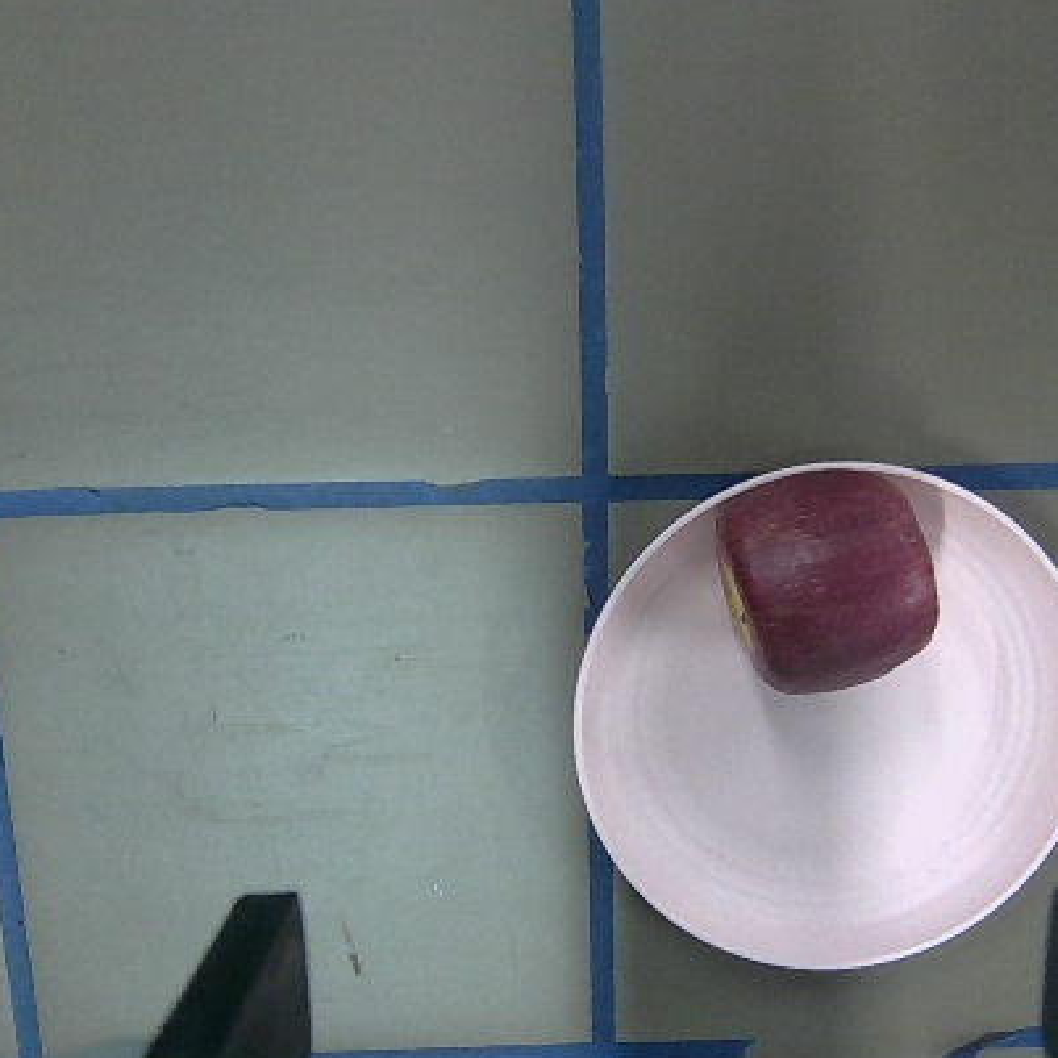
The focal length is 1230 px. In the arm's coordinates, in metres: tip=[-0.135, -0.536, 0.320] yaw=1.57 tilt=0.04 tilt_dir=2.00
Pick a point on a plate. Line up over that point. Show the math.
Plate: pixel (835, 830)
Where the gripper would land: (600, 567)
Gap right in the image: about 0.093 m
Gap up in the image: about -0.108 m
Image right, in the arm's axes = (cos(yaw), sin(yaw)) = (cos(1.57), sin(1.57)) = (0.001, 1.000)
Image up, in the arm's axes = (-sin(yaw), cos(yaw)) = (-1.000, 0.001)
Move = gap right * image right + gap up * image up = 0.093 * (0.001, 1.000) + (-0.108) * (-1.000, 0.001) = (0.108, 0.093) m
New position = tip + move = (-0.135, -0.536) + (0.108, 0.093) = (-0.027, -0.443) m
Distance to move = sqrt(0.108^2 + 0.093^2) = 0.143 m
Already lined up (within 0.02 m)? 0.143 >= 0.02, so no
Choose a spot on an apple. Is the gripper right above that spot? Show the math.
Apple: pixel (822, 554)
Where the gripper would land: (600, 567)
Gap right in the image: about 0.070 m
Gap up in the image: about 0.014 m
Image right, in the arm's axes = (cos(yaw), sin(yaw)) = (cos(1.57), sin(1.57)) = (0.001, 1.000)
Image up, in the arm's axes = (-sin(yaw), cos(yaw)) = (-1.000, 0.001)
Move = gap right * image right + gap up * image up = 0.070 * (0.001, 1.000) + 0.014 * (-1.000, 0.001) = (-0.014, 0.070) m
New position = tip + move = (-0.135, -0.536) + (-0.014, 0.070) = (-0.149, -0.466) m
Distance to move = sqrt((-0.014)^2 + 0.070^2) = 0.071 m
Lined up (within 0.02 m)? 0.071 >= 0.02, so no
